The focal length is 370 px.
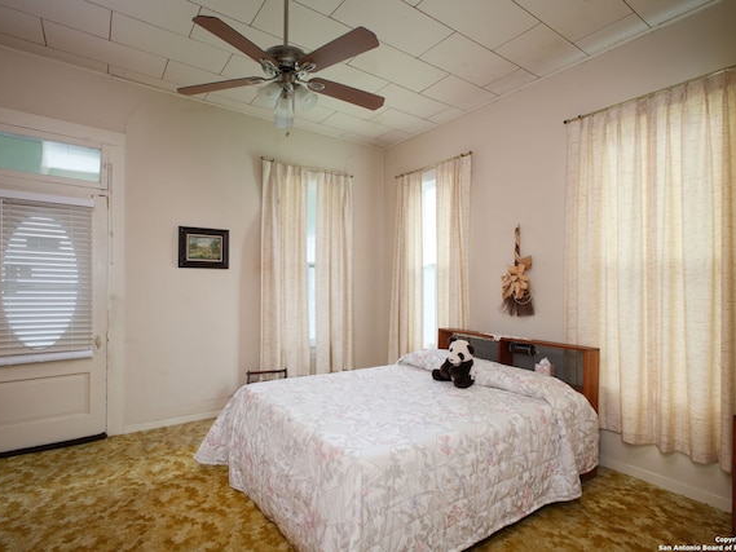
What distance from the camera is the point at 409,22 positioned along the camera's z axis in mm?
2553

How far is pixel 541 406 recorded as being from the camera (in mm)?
2282

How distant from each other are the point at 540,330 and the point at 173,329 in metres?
3.34

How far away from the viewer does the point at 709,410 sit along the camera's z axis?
2325 millimetres

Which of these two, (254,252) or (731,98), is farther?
(254,252)

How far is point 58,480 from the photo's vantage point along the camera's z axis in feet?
8.08

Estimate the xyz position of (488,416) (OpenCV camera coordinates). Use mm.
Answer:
(655, 774, 2065)

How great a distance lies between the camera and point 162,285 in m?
3.47

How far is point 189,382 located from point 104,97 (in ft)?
8.86

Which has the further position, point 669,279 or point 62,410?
point 62,410

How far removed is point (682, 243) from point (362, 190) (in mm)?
3295

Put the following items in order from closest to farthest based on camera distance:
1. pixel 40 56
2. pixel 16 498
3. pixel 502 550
pixel 502 550 → pixel 16 498 → pixel 40 56

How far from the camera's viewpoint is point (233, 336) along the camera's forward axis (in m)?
3.85

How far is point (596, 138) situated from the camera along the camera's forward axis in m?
2.87

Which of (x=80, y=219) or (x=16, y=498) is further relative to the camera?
(x=80, y=219)

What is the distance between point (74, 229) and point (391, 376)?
289cm

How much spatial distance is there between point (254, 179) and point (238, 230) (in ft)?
1.95

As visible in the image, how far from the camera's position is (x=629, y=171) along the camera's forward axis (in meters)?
2.72

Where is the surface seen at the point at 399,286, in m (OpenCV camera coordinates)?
(0.37, 0.13, 4.56)

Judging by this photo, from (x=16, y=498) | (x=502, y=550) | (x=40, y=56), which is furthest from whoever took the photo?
(x=40, y=56)

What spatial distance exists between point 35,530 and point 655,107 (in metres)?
4.53

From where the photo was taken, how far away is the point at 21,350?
2.83 metres

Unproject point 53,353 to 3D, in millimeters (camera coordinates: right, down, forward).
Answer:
(-2566, 634, 2945)
